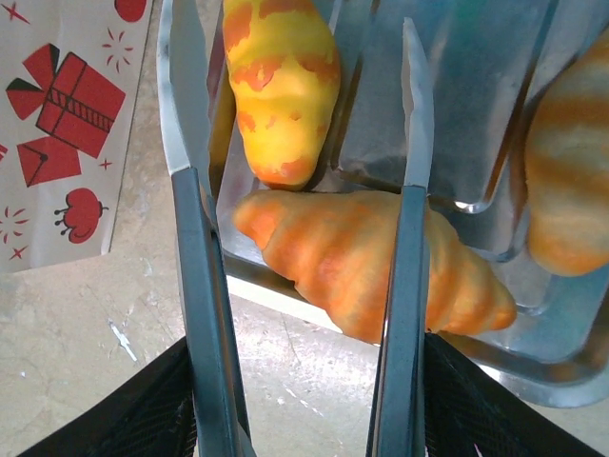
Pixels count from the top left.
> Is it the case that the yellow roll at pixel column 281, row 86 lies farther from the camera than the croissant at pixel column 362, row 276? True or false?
true
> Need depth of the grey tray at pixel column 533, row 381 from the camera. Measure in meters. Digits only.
0.195
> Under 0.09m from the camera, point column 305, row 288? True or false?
false
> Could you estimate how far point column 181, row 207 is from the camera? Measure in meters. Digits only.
0.095
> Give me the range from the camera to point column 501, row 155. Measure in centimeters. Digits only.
19.5
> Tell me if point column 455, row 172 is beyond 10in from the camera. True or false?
false
